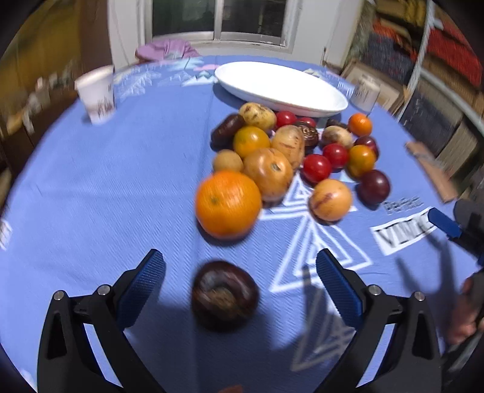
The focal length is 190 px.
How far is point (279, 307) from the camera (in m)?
0.108
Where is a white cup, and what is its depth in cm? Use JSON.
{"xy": [97, 94], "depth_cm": 19.1}
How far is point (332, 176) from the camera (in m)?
0.190
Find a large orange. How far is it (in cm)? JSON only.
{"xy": [228, 204], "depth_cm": 11.2}
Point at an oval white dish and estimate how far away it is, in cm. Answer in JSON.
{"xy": [281, 88], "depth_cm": 32.8}
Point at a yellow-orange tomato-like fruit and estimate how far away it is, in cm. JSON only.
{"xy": [269, 174], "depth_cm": 13.9}
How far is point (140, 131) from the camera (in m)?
0.211
